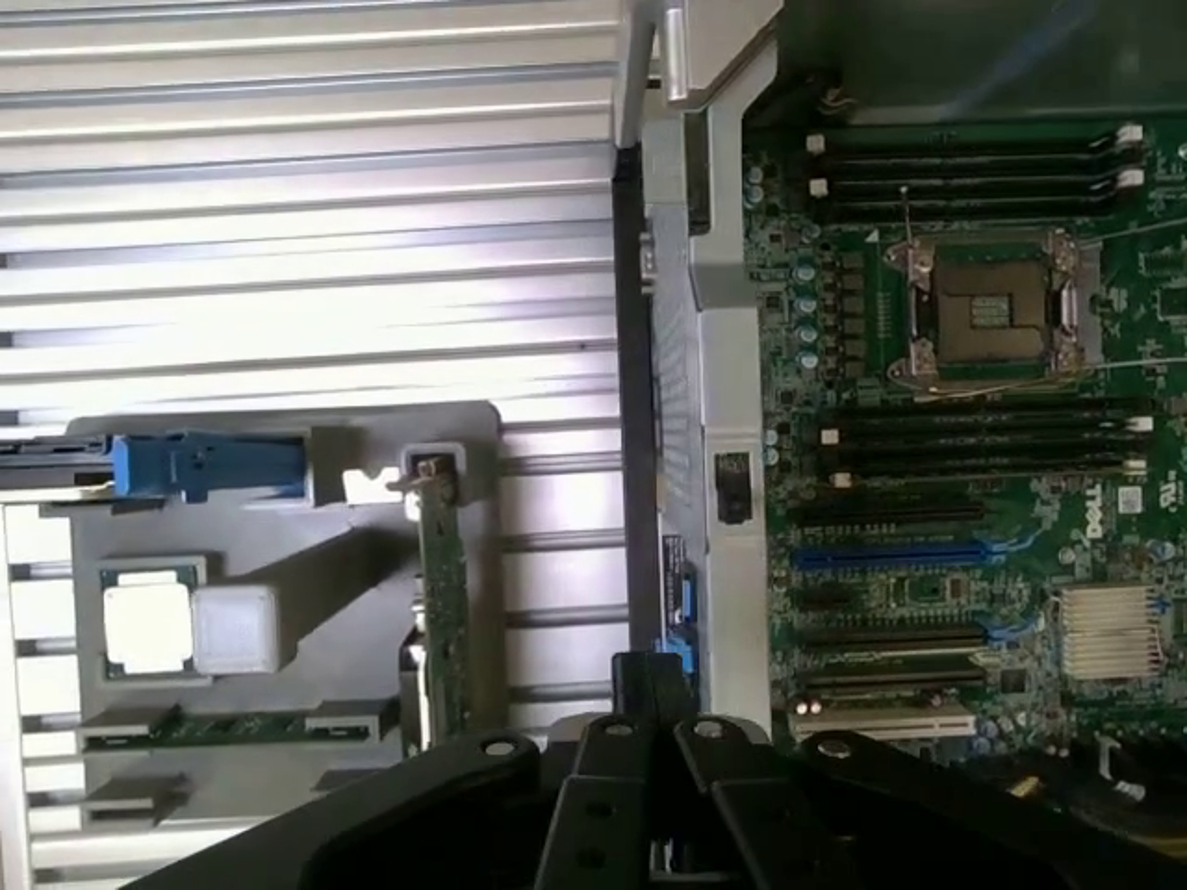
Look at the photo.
Hey, how wide's the CPU socket at pixel <995, 301>?
[A] 4cm [B] 2cm [C] 18cm [D] 9cm

D

Find the distance between the CPU socket at pixel <995, 301> and the camera.
[A] 67cm [B] 35cm [C] 130cm [D] 250cm

B

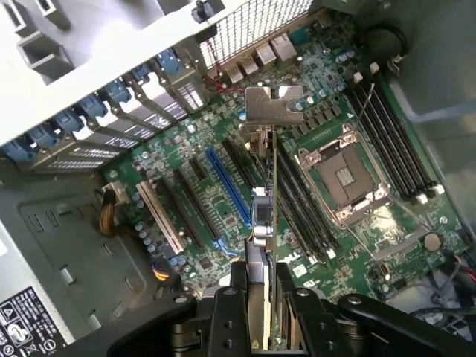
Find the distance between the motherboard at pixel <364, 228> and the camera.
[A] 69cm [B] 32cm [C] 148cm [D] 316cm

B

